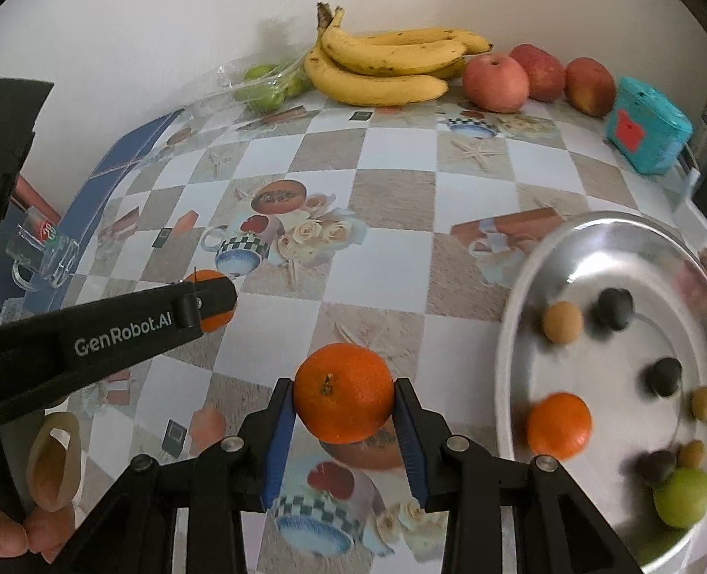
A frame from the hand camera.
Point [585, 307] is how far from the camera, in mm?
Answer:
160 millimeters
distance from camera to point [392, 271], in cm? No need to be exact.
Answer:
20 centimeters
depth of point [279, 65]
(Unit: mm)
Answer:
338 millimeters
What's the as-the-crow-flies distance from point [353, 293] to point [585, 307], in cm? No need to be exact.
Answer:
16 centimeters
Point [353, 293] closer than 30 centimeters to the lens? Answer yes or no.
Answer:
Yes
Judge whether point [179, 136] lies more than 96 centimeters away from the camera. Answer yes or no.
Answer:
No
